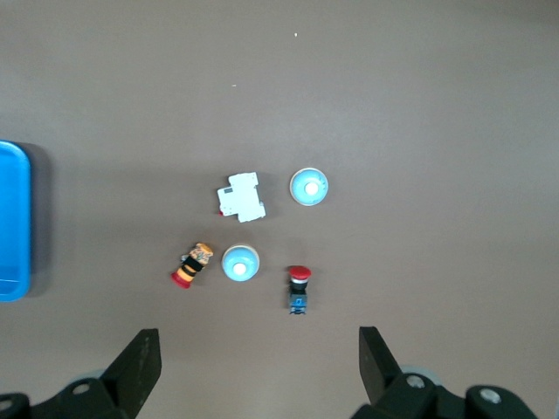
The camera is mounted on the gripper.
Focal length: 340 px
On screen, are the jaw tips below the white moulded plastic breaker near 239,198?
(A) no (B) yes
(B) yes

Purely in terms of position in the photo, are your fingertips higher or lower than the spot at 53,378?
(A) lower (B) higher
(B) higher

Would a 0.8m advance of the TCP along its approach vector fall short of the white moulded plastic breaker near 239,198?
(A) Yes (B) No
(B) No

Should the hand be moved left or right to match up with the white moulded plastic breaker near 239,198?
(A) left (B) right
(A) left

